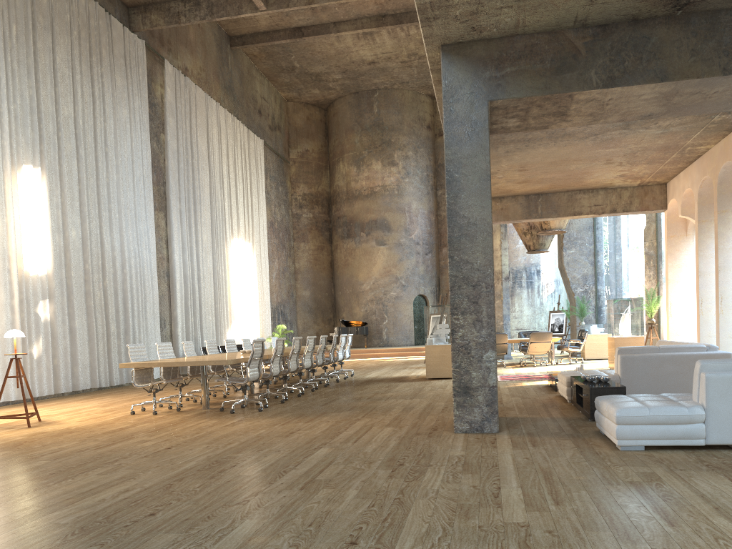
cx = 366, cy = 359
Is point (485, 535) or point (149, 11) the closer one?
point (485, 535)

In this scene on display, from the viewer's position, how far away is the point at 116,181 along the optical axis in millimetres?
14634

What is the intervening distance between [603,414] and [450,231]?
2281mm

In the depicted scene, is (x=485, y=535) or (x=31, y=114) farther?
(x=31, y=114)

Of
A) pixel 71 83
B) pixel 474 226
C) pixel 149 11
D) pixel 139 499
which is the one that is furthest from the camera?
pixel 149 11

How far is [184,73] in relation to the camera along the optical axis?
1854 cm

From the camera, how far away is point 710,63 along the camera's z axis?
5743mm

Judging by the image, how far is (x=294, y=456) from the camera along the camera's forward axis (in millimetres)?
5490

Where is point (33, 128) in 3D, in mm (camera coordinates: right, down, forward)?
(-6326, -4394, 11943)

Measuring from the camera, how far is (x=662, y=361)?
8126 mm

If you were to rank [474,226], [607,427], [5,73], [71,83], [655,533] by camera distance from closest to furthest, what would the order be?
[655,533] → [607,427] → [474,226] → [5,73] → [71,83]

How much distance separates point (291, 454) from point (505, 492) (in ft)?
7.18

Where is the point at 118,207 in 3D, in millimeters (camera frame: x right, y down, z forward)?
(-5782, -3543, 14664)

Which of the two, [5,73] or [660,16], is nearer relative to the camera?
[660,16]

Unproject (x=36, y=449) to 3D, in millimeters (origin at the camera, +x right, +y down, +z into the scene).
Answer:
(-3353, 920, 6385)

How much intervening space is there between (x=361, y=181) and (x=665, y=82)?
22709mm

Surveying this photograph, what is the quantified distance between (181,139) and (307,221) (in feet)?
37.2

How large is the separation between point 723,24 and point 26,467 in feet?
24.2

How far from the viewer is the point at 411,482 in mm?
4374

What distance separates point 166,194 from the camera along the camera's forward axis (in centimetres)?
1717

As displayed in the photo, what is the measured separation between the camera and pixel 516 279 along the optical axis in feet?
87.3

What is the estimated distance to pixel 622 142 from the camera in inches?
387

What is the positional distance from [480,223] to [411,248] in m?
21.9
